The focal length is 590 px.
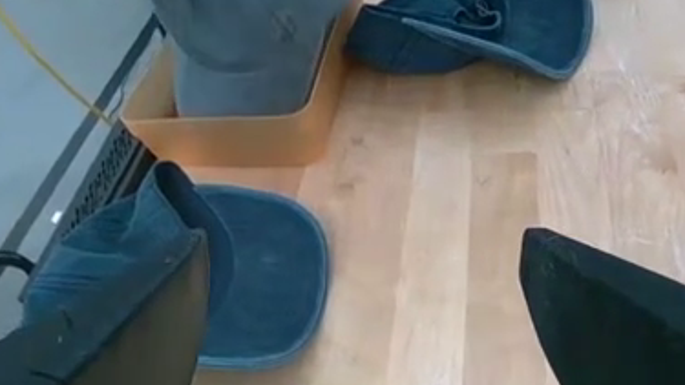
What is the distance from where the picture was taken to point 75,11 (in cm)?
275.6

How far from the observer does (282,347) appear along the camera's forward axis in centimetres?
38.4

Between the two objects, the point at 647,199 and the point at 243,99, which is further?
the point at 243,99

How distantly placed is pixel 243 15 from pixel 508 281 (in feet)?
0.972

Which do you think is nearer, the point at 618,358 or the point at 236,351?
the point at 618,358

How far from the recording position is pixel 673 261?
1.275 ft

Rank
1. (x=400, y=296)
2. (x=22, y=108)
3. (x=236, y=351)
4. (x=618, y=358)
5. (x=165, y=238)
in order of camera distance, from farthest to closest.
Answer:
(x=22, y=108) > (x=165, y=238) > (x=400, y=296) > (x=236, y=351) > (x=618, y=358)

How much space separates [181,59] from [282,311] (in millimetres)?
254

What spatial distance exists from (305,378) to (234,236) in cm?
12.7

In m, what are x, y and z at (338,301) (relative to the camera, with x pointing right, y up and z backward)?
(-0.003, -0.076, -0.424)

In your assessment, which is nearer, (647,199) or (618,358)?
(618,358)

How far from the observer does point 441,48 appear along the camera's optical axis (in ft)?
1.690

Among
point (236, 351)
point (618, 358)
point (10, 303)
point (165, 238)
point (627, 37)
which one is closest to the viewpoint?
point (618, 358)

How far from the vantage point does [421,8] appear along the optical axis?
575 mm

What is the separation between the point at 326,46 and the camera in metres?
0.508

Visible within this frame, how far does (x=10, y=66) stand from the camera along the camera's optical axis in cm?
256.9

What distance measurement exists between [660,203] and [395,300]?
7.55 inches

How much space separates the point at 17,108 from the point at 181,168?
2167 mm

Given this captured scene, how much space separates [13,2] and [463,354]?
340.4 centimetres

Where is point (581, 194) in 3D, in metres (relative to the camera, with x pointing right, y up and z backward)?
(0.170, -0.001, -0.435)

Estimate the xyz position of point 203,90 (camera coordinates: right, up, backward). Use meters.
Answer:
(-0.127, 0.094, -0.529)

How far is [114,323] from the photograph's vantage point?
0.070m

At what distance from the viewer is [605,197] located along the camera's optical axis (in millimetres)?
429
